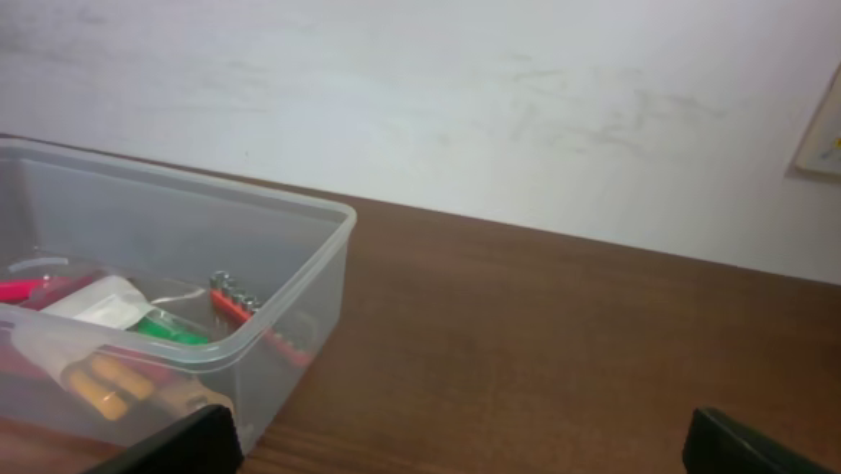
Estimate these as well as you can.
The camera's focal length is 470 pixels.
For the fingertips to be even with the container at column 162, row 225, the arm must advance 30 cm.
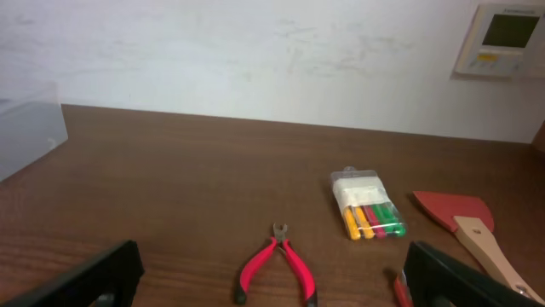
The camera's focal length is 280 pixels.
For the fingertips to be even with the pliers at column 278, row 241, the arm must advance 17 cm.
